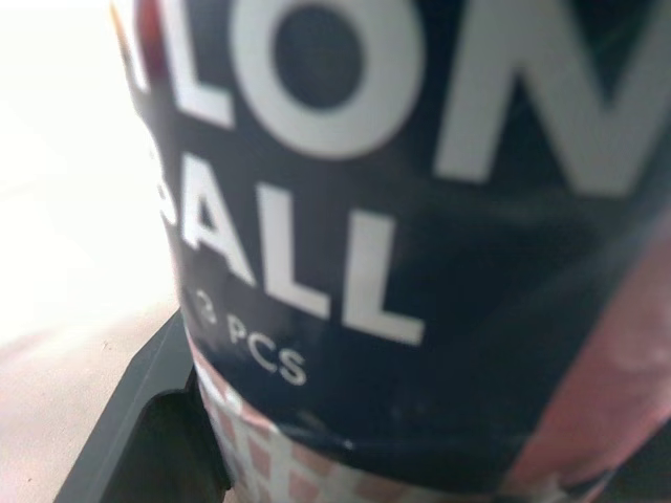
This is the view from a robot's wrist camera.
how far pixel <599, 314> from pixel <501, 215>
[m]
It's about 0.02 meters.
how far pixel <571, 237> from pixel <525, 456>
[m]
It's about 0.04 meters.
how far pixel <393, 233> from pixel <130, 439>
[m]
It's about 0.05 meters.
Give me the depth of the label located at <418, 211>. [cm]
5 centimeters.
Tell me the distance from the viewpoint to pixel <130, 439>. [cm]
6 centimeters from the camera.
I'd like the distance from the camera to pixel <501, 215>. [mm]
Roughly 44 millimeters.
